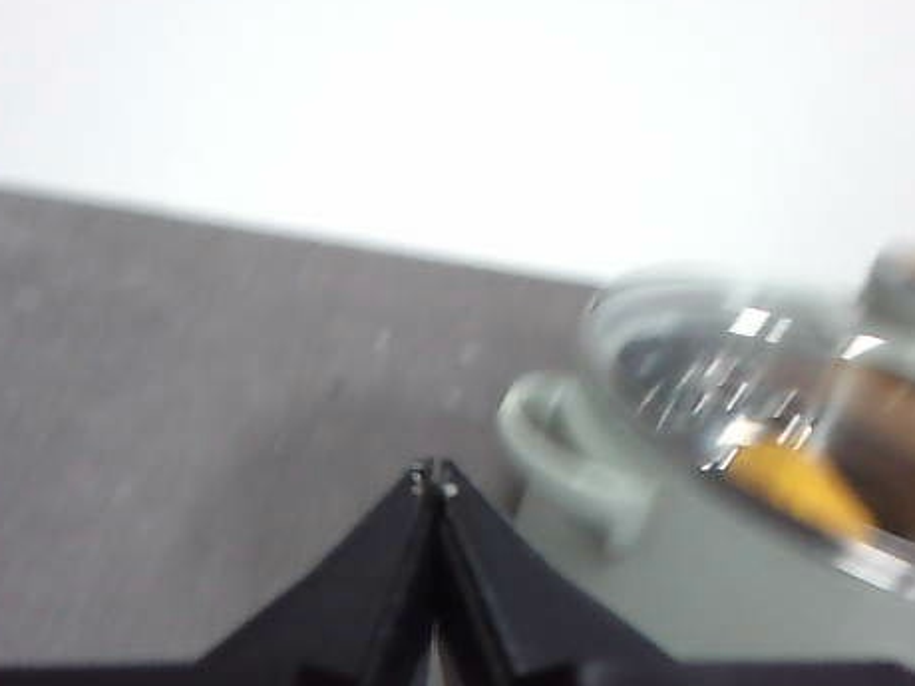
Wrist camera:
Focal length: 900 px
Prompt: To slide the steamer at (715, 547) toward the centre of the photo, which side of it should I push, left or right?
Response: right

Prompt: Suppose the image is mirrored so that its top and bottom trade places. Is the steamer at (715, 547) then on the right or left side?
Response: right

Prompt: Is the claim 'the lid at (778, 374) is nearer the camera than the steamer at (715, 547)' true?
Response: no

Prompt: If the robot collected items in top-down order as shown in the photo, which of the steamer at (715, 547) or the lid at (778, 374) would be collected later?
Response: the steamer

